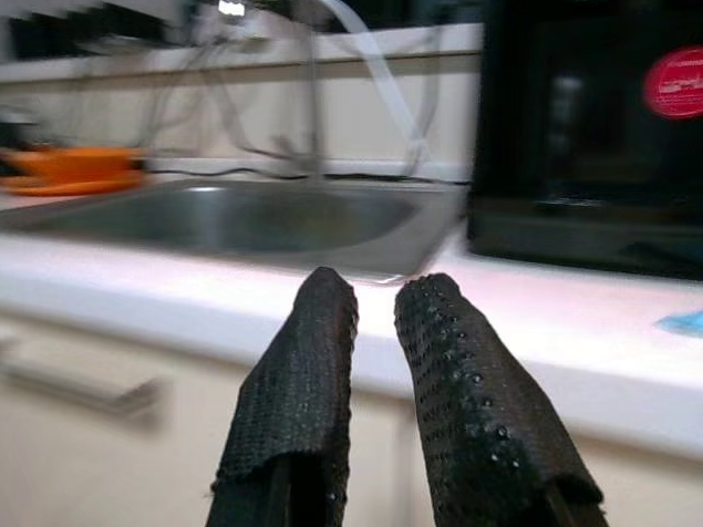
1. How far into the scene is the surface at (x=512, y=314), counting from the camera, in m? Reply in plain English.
Seen from the camera, the surface at (x=512, y=314) lies at a depth of 0.257 metres.
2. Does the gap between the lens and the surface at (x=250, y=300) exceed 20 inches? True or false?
false
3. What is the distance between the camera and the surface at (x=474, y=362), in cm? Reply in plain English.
Looking through the camera, the surface at (x=474, y=362) is about 6.8 centimetres away.
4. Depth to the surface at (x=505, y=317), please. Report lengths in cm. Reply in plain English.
The camera sees the surface at (x=505, y=317) at a depth of 25.4 centimetres.
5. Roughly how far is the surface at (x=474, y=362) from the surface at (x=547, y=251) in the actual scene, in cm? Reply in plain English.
The actual distance between the surface at (x=474, y=362) and the surface at (x=547, y=251) is close to 29.1 centimetres.
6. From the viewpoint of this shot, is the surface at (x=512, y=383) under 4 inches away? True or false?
true
